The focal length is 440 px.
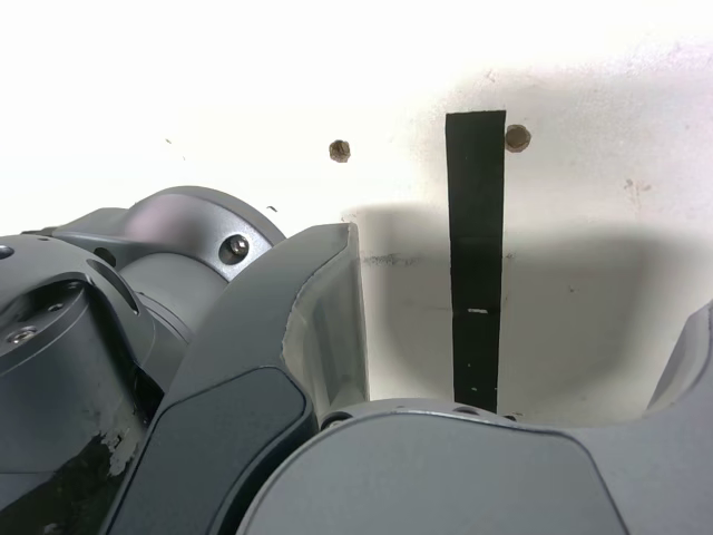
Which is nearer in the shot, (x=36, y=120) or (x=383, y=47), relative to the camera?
(x=383, y=47)

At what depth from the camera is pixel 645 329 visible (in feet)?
0.551

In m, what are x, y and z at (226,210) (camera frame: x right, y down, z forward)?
(-0.054, -0.025, 0.185)

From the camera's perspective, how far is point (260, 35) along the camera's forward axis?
0.156 meters

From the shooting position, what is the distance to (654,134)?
13.6cm

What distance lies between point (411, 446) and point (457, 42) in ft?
0.425

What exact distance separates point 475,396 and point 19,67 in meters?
0.256

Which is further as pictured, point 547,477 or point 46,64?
point 46,64

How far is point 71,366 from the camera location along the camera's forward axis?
0.376ft

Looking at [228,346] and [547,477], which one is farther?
[228,346]

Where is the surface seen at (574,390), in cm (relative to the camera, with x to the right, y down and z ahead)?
(9.8, 5.4, 19.1)

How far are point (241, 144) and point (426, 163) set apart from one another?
0.249 feet

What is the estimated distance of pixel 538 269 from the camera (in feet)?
0.552

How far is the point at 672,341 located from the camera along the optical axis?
0.167 m

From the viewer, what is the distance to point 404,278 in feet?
0.614

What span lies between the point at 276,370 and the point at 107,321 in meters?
0.079

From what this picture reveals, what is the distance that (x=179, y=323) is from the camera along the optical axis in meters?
0.161

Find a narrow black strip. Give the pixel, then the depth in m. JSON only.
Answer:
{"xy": [476, 256], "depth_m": 0.173}
